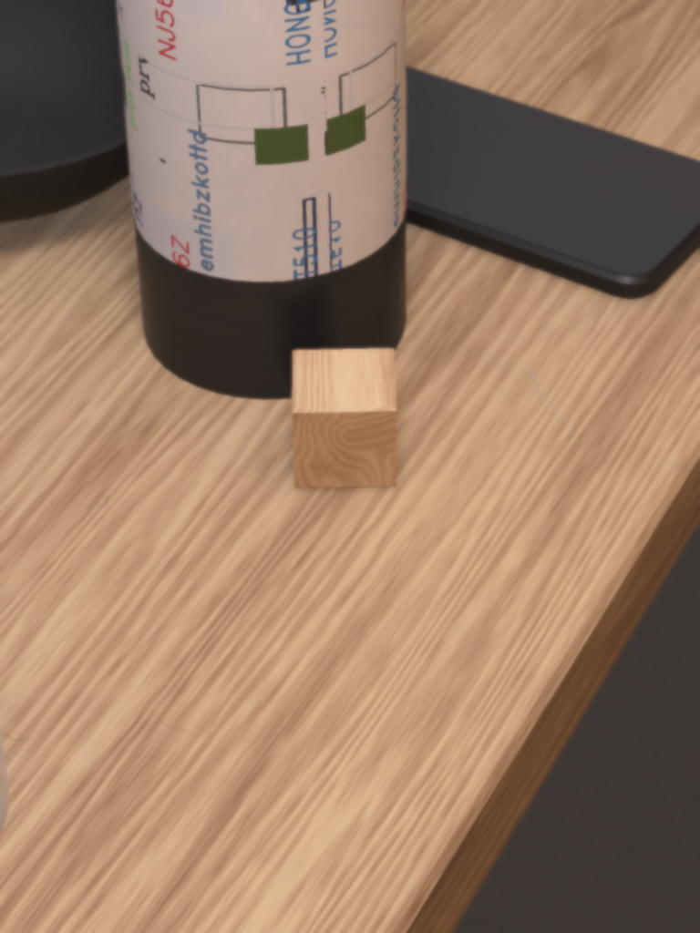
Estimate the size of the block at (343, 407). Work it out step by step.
Physical span ≈ 3.7 cm
Edge pixels: (342, 349), (345, 486)
Apparent span = √((345 - 342)² + (486 - 349)²) = 137 px
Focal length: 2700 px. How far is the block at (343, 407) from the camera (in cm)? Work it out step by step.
Distance = focal length · physical span / apparent span = 2700 · 3.7 / 137 = 72.9 cm
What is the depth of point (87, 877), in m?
0.611
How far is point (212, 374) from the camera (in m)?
0.748
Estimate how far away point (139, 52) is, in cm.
69.7
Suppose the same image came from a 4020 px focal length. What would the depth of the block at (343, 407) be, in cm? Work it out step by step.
Distance = focal length · physical span / apparent span = 4020 · 3.7 / 137 = 108.6 cm
